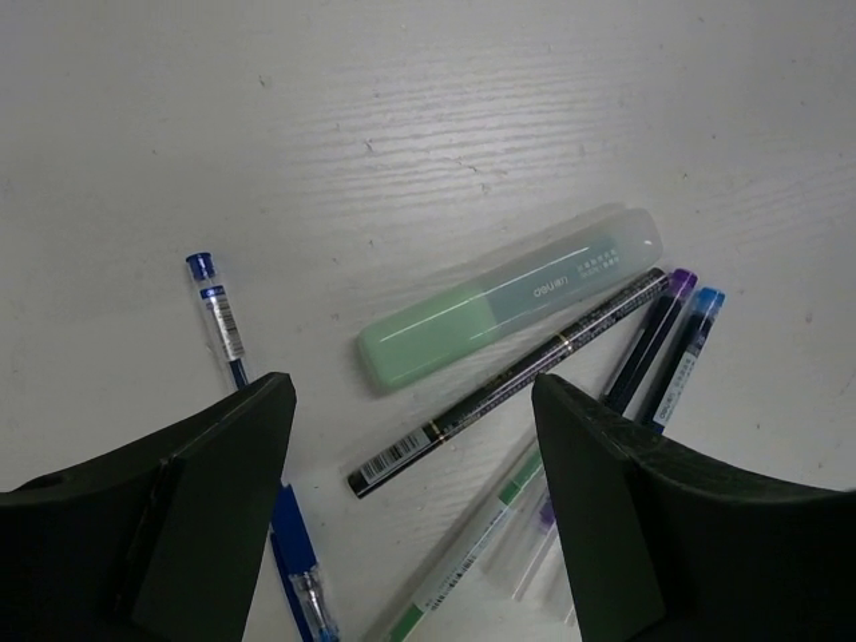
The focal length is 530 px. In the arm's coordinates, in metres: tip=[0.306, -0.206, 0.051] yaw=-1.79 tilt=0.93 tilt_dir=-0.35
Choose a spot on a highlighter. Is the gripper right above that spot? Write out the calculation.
Highlighter: pixel (405, 347)
Spot straight below the gripper: (400, 379)
Offset right in the image ≈ 0.002 m
Offset up in the image ≈ 0.011 m
Image right, in the arm's axes = (cos(yaw), sin(yaw)) = (cos(-1.79), sin(-1.79)) = (-0.217, -0.976)
Image up, in the arm's axes = (-sin(yaw), cos(yaw)) = (0.976, -0.217)
Move = offset right × image right + offset up × image up = 0.002 × (-0.217, -0.976) + 0.011 × (0.976, -0.217) = (0.010, -0.004) m
Target = tip + move = (0.306, -0.206) + (0.010, -0.004) = (0.316, -0.210) m
Length of the move = √(0.010² + (-0.004)²) = 0.011 m
Lined up (within 0.02 m)? 0.011 < 0.02, so yes
